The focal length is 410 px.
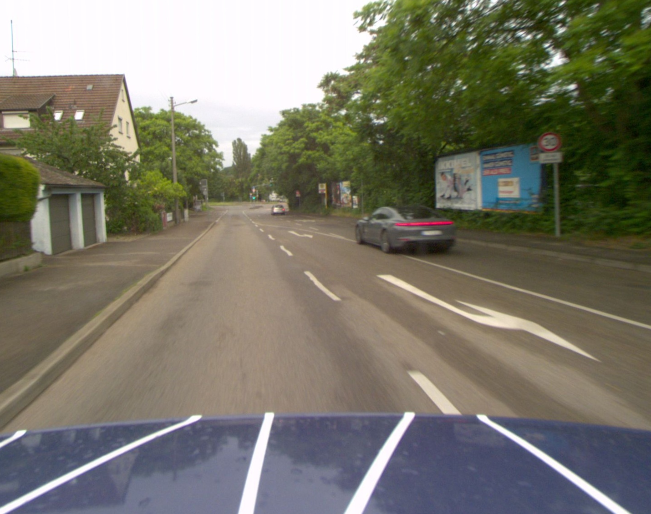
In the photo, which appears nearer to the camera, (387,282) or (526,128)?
(387,282)

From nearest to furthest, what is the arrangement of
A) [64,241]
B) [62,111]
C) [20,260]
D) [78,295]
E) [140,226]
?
[78,295], [20,260], [64,241], [140,226], [62,111]

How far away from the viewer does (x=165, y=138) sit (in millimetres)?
46973

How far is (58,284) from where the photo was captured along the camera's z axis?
7658 mm

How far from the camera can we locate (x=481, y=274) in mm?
9923

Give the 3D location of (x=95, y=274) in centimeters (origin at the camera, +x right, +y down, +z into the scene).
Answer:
(-540, 42, 912)

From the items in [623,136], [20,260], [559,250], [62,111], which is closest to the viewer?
[20,260]

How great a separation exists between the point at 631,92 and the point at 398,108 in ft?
20.6

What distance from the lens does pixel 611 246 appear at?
1165cm

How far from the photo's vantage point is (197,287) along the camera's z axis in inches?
331

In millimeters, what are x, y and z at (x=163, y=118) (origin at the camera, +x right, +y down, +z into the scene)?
(-20461, -17315, 48031)

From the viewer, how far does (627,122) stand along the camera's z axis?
10.9 metres

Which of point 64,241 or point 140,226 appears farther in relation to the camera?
point 140,226

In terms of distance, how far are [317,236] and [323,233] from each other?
1639 mm

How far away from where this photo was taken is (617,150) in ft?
39.5

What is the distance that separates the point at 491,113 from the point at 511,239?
4.17 m

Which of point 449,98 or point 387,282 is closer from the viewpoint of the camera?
point 387,282

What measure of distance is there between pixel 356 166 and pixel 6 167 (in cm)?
2522

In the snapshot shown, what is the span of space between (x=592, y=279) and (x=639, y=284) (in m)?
0.73

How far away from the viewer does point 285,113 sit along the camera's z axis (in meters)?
41.7

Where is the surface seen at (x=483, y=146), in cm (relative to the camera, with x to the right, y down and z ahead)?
(636, -463, 1774)

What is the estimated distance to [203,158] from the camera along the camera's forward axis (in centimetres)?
5115

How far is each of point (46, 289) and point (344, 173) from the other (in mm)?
31869
